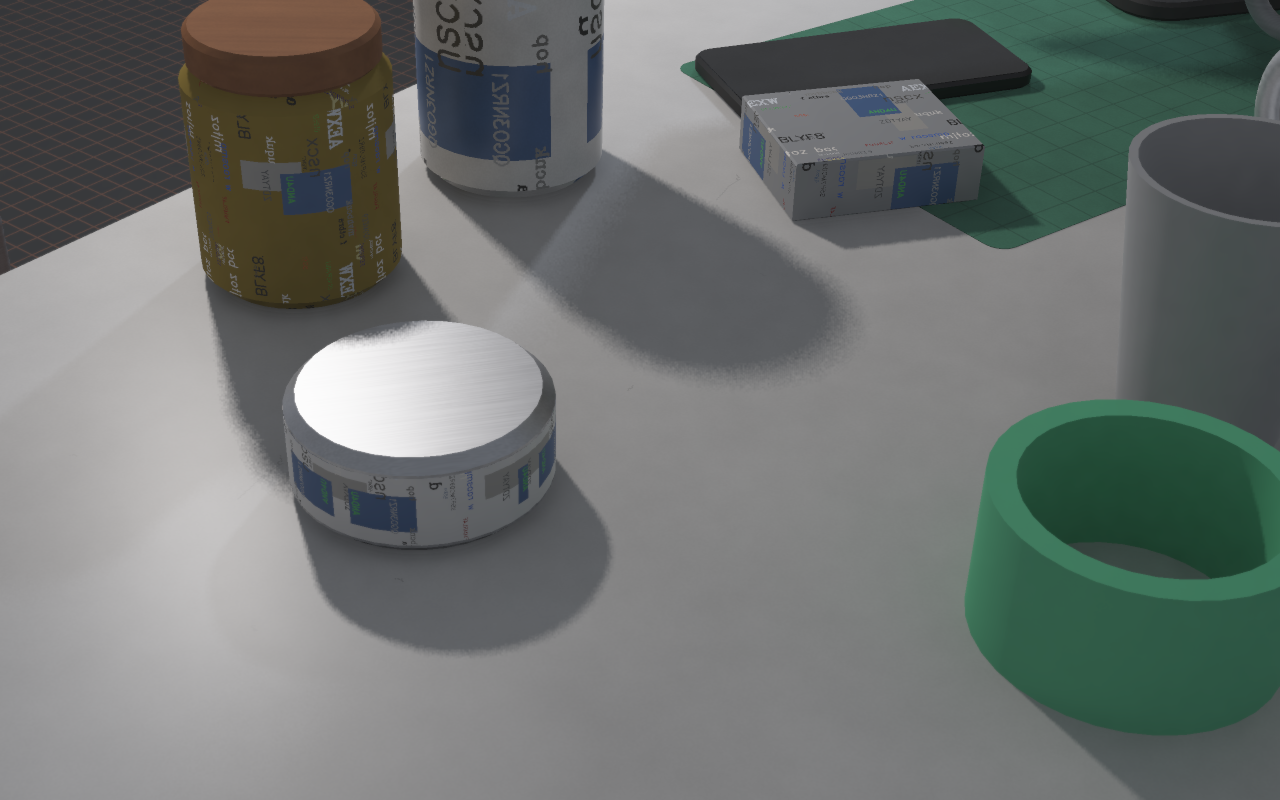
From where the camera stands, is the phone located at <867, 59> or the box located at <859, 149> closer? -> the box
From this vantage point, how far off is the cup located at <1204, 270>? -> 550 millimeters
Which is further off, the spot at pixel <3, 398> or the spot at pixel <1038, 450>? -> the spot at pixel <3, 398>
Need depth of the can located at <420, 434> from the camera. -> 537 millimeters
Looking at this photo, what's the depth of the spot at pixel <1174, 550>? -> 551 millimeters
